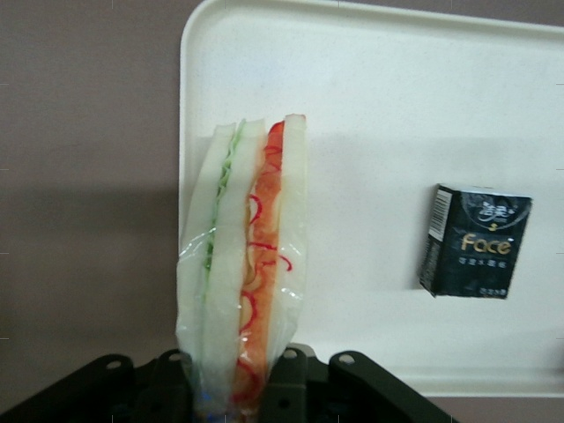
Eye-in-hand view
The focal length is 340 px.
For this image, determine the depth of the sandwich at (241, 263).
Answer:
That's 12.1 cm.
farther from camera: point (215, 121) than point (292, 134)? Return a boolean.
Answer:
true
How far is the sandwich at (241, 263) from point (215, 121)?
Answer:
Roughly 12.4 cm in a straight line.
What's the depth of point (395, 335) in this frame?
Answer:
Its depth is about 26.2 cm.
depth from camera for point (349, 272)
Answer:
Somewhere near 24.7 cm.
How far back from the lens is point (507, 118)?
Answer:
About 23.0 cm.
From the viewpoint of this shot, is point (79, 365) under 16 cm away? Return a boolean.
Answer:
false
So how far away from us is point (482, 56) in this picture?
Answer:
21.9 cm from the camera.
